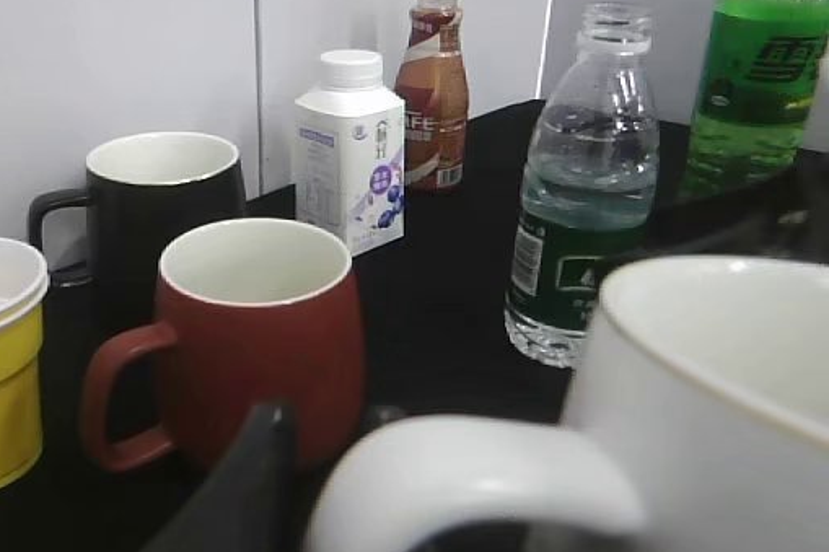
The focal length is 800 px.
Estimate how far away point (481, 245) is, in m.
0.521
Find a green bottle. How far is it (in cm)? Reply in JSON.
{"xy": [769, 30], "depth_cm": 44.5}
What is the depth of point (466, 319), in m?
0.434
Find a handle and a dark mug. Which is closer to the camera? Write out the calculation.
Handle: pixel (132, 344), depth ≈ 28.9 cm
Dark mug: pixel (197, 184), depth ≈ 39.6 cm
Comparison: 28.9 < 39.6
Answer: handle
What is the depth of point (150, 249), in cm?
39.4
